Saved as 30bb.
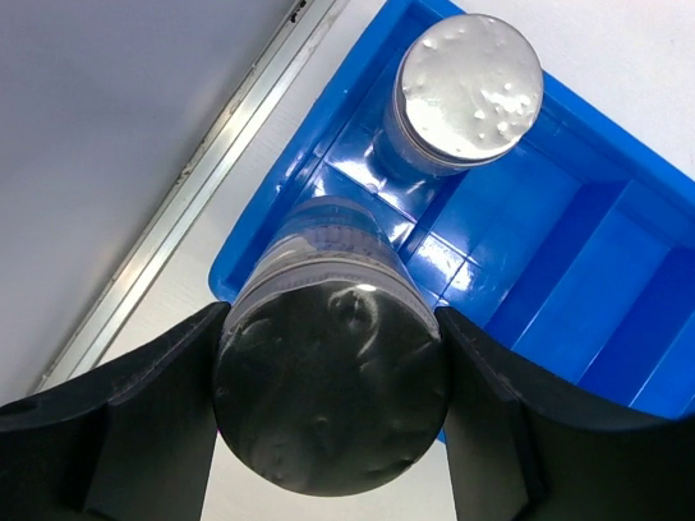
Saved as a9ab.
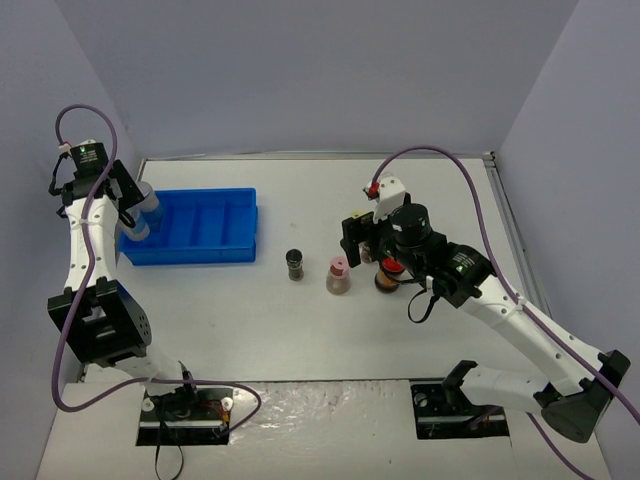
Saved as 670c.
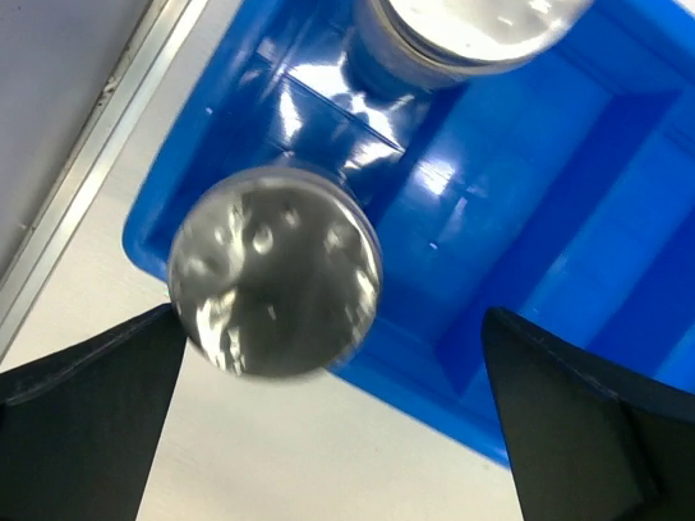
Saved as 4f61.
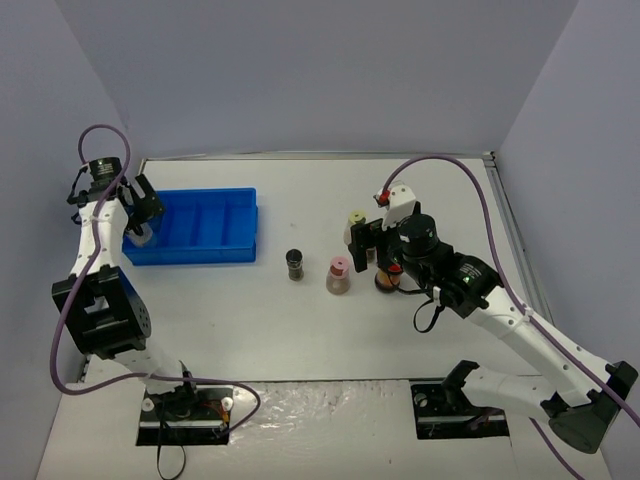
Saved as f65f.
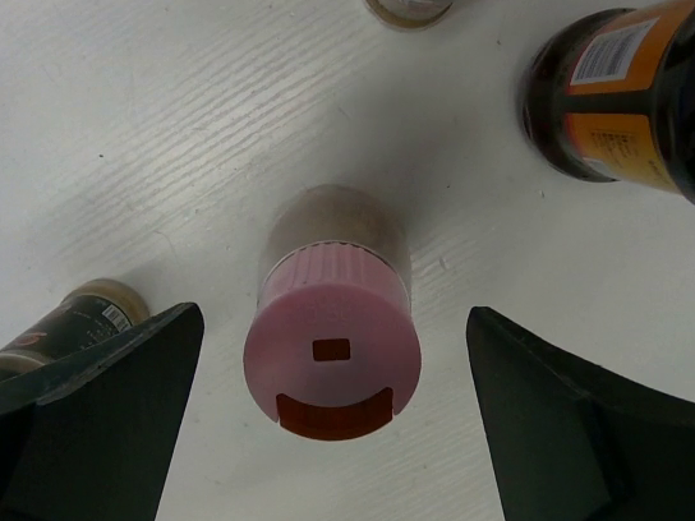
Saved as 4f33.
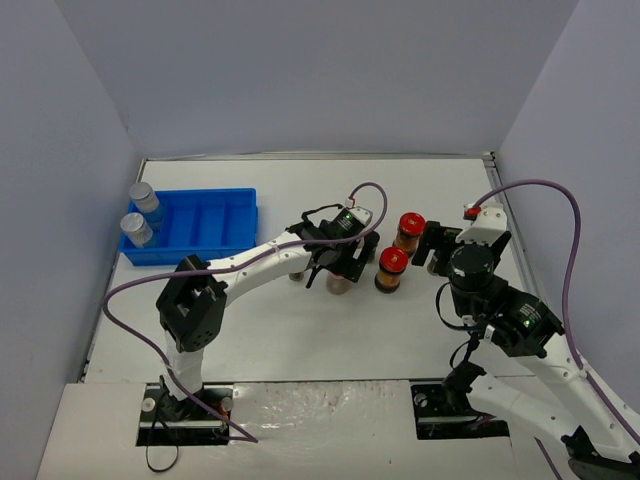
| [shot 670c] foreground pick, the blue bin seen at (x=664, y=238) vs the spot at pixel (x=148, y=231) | the spot at pixel (x=148, y=231) |
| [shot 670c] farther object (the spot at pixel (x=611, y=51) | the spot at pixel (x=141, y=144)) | the spot at pixel (x=141, y=144) |
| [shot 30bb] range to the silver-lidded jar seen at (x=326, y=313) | 10.9 cm |
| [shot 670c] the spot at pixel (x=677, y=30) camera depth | 18.8 cm |
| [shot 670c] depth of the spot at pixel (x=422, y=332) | 29.8 cm |
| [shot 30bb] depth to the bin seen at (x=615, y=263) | 35.4 cm |
